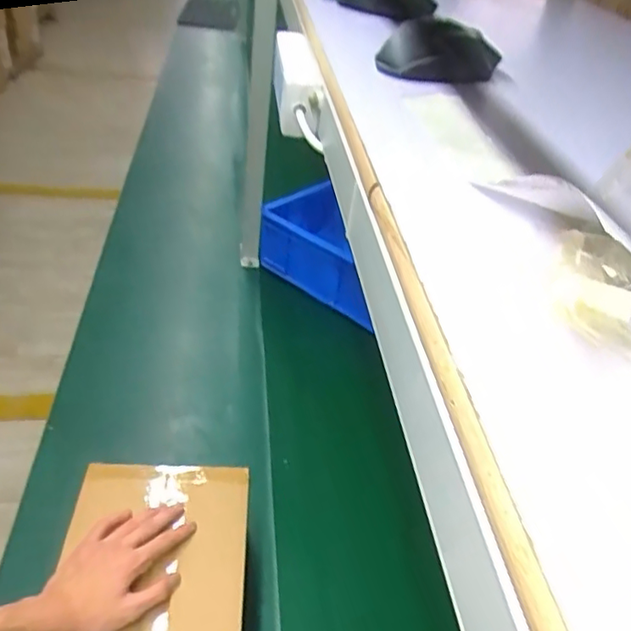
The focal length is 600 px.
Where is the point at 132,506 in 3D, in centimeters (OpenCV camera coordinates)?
(-20.8, 21.7, 67.9)

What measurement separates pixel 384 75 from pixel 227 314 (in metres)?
0.69

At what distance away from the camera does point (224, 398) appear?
0.94 m

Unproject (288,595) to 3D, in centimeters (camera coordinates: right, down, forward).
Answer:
(-3.9, 40.5, 86.2)

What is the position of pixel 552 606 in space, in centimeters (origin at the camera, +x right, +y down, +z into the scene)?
(6.1, 7.5, 15.3)

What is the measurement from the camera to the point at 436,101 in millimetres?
460

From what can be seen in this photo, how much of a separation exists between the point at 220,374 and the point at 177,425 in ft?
0.37

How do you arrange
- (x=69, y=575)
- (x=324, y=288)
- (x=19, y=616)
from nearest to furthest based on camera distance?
(x=19, y=616)
(x=69, y=575)
(x=324, y=288)

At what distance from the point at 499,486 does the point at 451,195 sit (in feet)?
0.87

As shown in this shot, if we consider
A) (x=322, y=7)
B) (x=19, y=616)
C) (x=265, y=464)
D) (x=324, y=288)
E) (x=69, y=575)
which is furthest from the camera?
(x=324, y=288)

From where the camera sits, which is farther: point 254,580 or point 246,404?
point 246,404

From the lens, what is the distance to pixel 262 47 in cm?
102.7

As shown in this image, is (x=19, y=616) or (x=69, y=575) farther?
(x=69, y=575)

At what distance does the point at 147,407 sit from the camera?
0.95m

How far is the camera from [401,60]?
1.586 feet

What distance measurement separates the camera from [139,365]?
103.6 cm

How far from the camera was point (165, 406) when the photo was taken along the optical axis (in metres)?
0.95

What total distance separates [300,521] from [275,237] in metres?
0.57

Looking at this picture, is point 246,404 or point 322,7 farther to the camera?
point 246,404

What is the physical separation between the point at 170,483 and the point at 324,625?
0.34 metres

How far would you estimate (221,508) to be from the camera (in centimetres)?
70.8

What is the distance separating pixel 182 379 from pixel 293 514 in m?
0.28

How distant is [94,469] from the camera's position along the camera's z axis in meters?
0.70
